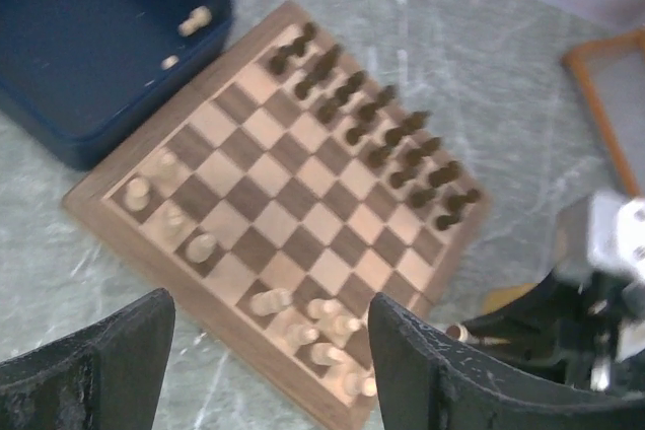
How far apart are the square wooden chessboard located at (248, 207) and the navy tray located at (63, 67) in real space, point to point?
(A) 18.7 centimetres
(B) 31.5 centimetres
Answer: (A) 18.7 centimetres
Quick one: is the square wooden chessboard located at (248, 207) under 70 centimetres wide?
(A) No
(B) Yes
Answer: (B) Yes
